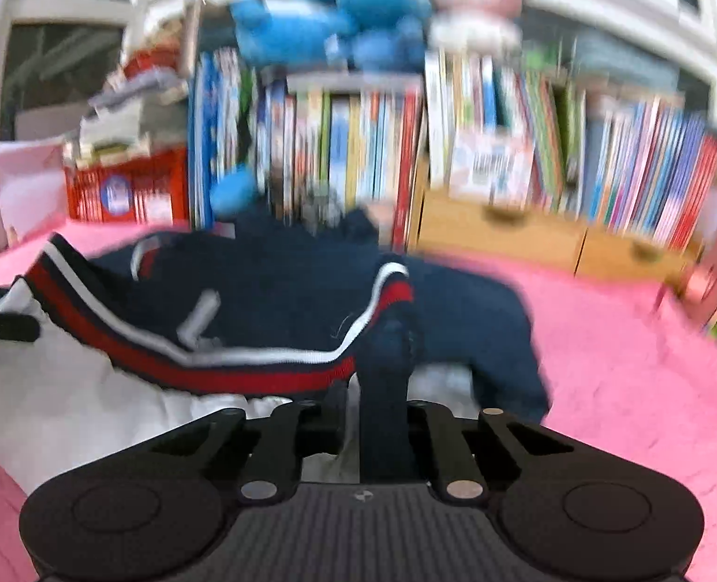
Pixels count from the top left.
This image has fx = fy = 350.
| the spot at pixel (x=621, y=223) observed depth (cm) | 40 |
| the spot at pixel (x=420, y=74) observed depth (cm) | 44 |
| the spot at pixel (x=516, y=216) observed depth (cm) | 43 |
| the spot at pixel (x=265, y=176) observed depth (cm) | 49 |
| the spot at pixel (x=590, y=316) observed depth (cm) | 33 |
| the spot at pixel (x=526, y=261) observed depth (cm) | 44 |
